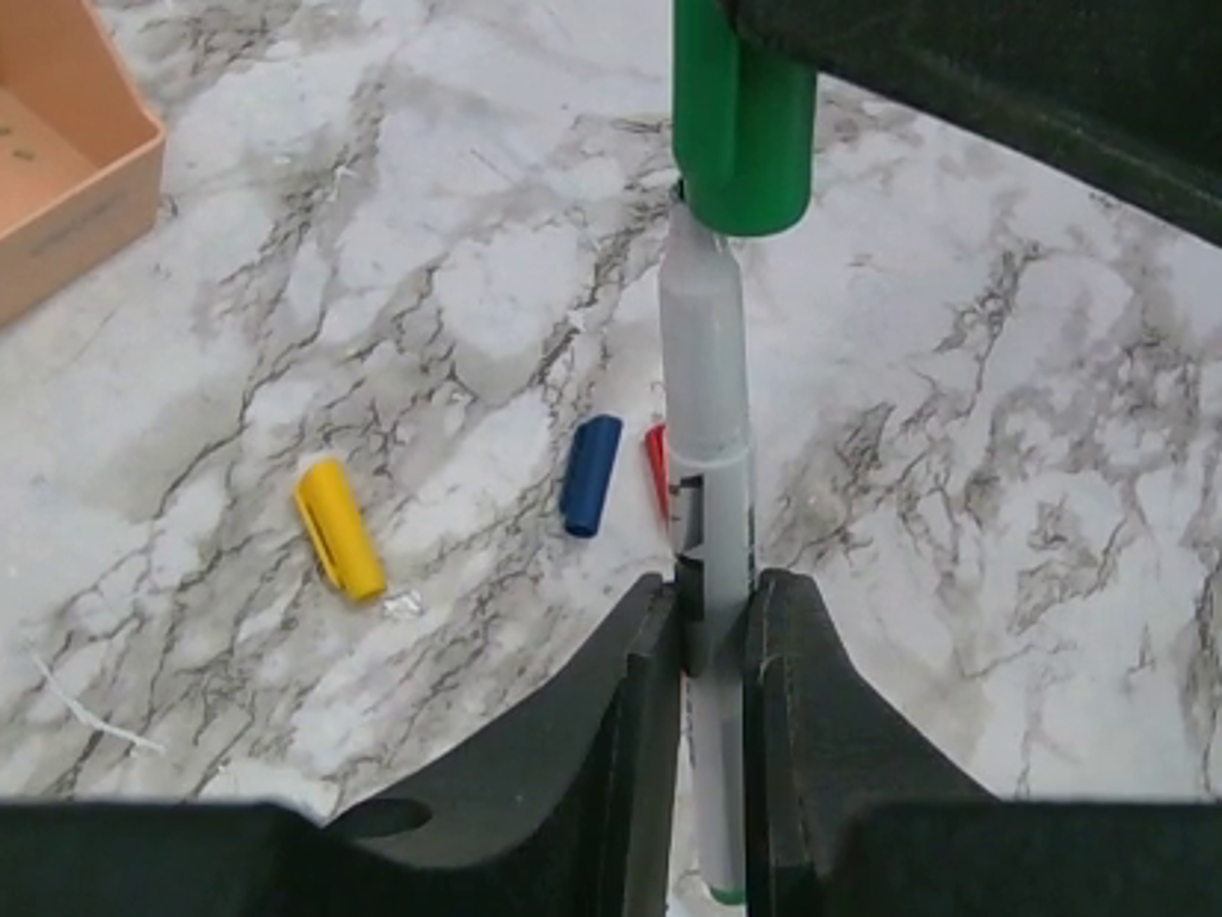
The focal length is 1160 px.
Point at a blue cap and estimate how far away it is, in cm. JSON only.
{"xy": [596, 442], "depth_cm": 38.1}
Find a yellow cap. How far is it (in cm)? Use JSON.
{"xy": [326, 501], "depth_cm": 32.9}
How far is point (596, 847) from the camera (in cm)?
7.4
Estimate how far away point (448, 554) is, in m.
0.350
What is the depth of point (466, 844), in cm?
6.7
